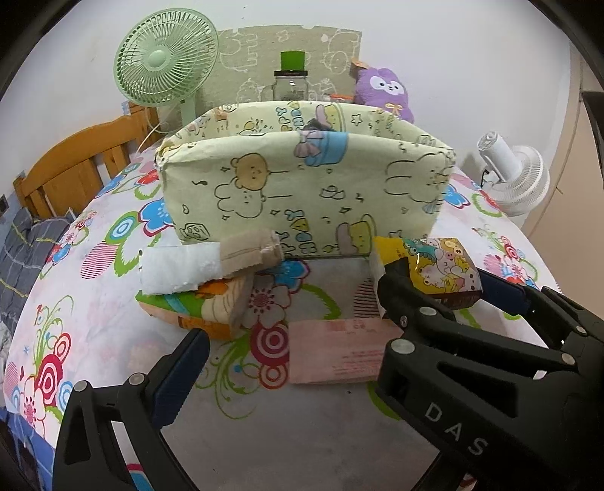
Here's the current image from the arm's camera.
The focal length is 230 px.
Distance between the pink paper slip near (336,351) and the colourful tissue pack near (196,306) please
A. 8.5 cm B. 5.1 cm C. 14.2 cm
A.
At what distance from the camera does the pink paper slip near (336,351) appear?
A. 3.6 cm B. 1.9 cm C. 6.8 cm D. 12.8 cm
D.
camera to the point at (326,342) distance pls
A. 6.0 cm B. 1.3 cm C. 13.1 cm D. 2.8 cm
C.
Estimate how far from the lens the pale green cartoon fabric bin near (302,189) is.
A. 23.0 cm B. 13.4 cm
B.
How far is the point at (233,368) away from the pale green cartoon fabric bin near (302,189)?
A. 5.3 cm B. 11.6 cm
B.
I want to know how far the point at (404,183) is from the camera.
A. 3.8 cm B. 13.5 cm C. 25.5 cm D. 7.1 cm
B.
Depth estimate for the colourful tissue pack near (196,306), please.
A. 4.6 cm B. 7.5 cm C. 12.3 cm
C.
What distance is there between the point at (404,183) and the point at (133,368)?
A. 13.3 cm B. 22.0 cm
B.
